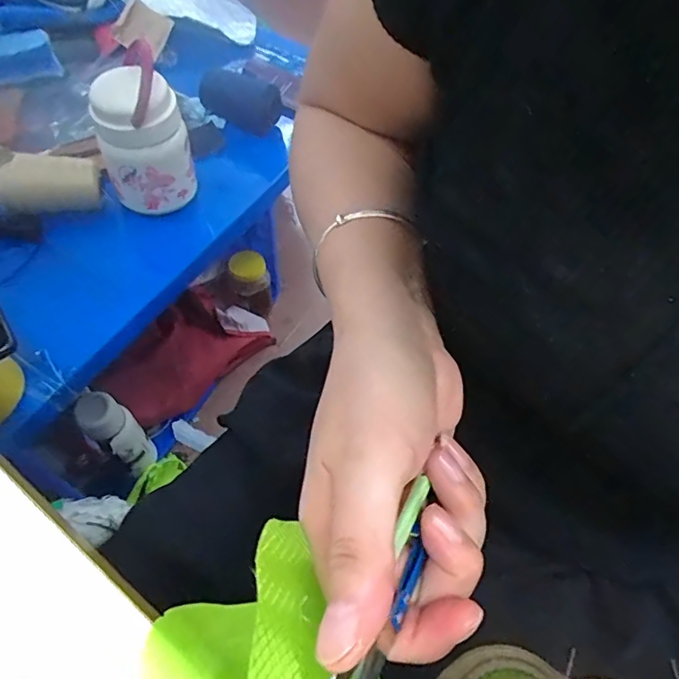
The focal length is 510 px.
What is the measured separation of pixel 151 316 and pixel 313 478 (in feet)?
1.359

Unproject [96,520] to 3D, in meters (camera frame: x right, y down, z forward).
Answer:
(-0.192, 0.143, 0.399)

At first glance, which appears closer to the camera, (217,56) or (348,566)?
(348,566)

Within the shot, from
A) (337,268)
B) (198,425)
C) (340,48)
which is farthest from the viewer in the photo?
(198,425)

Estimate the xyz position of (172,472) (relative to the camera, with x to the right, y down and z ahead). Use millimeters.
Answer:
(-299, 238, 906)

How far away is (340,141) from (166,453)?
30.02 inches

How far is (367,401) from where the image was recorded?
17.3 centimetres

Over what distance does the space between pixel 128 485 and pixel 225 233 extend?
497 millimetres

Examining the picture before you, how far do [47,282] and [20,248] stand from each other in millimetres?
45

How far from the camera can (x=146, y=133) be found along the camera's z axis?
523 mm

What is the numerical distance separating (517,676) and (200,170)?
2.141ft

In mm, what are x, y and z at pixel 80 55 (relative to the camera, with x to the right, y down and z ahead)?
(-390, -426, 762)

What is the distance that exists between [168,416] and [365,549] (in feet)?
2.782

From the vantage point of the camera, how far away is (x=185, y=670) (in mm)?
186

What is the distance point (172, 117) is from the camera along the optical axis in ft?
1.789

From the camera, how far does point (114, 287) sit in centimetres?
64.0

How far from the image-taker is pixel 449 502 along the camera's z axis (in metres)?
0.192

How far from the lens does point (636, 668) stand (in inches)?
12.32

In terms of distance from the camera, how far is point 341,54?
0.970ft

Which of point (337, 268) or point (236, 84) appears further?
point (236, 84)

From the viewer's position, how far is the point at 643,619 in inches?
12.56

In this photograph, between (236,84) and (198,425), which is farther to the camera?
(198,425)

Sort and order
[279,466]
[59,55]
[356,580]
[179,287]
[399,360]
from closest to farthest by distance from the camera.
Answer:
[356,580] → [399,360] → [279,466] → [179,287] → [59,55]
